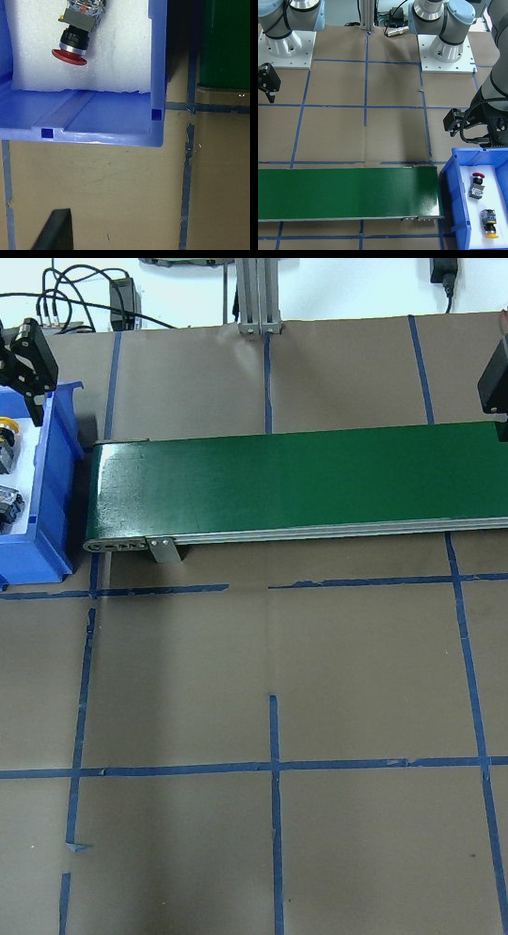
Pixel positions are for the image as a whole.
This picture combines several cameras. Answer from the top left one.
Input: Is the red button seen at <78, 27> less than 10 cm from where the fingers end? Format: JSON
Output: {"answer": false}
